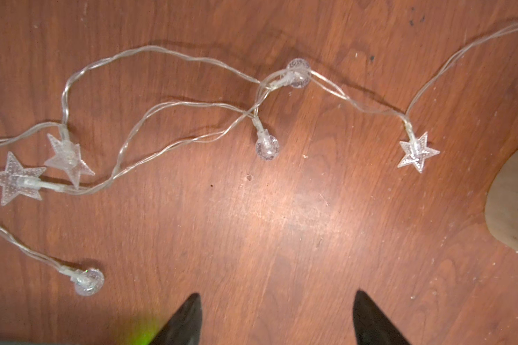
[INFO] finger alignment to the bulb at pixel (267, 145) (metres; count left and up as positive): 0.008, 0.027
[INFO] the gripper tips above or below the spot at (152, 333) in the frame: above
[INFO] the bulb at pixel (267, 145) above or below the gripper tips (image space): above
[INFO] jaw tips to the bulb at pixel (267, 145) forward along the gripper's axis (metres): 0.086
